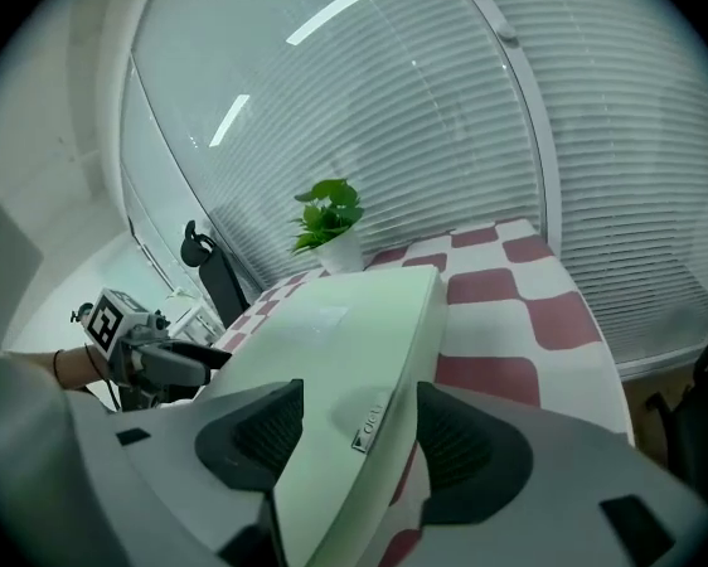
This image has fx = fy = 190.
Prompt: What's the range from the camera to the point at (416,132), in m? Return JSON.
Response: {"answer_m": 0.313}

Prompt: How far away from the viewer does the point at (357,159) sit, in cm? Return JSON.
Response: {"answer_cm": 39.3}

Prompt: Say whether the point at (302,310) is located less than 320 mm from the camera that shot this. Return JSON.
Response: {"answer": true}

